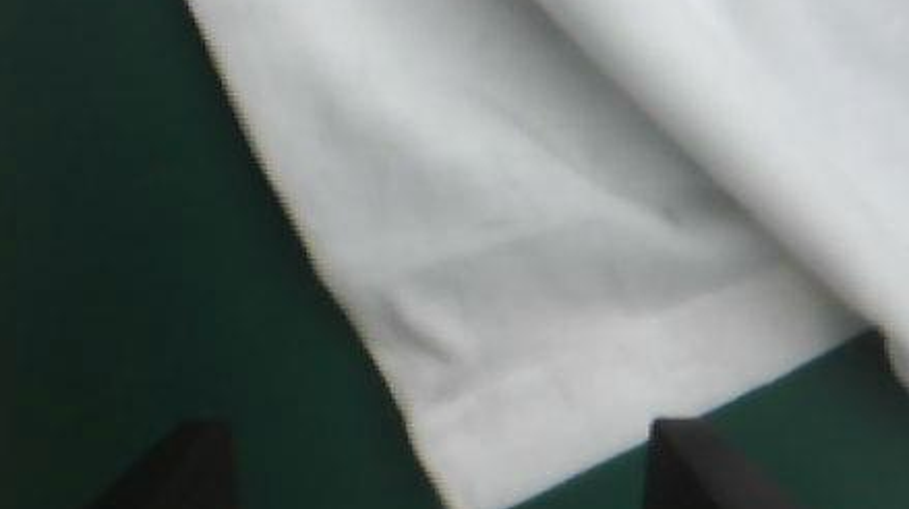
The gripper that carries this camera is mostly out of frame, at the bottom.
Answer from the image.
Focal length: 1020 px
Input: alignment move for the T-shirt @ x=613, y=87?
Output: 3.0 centimetres right and 3.1 centimetres up to line up with the T-shirt @ x=613, y=87.
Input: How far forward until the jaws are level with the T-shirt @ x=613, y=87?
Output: Approximately 7.4 centimetres.
